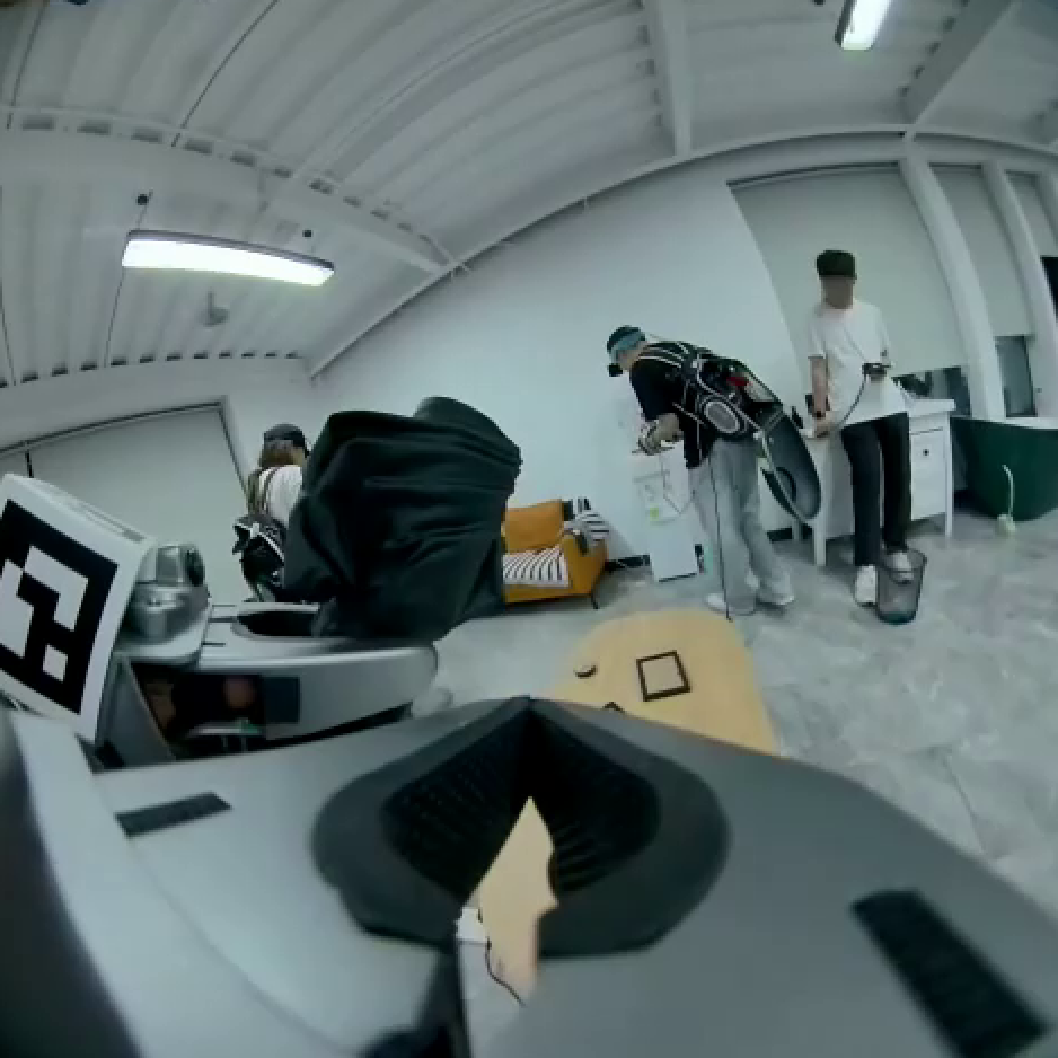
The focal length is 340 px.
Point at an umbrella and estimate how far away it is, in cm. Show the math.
Pixel: (411, 524)
Edge pixels: (298, 503), (498, 533)
Span in the image = √((498 − 298)² + (533 − 503)²) = 202 px
True span ≈ 9.7 cm
Depth = focal length × true span ÷ span in the image = 340 × 9.7 ÷ 202 = 16.3 cm
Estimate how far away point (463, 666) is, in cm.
194.7
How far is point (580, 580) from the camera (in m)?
2.047
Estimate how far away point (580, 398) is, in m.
2.246
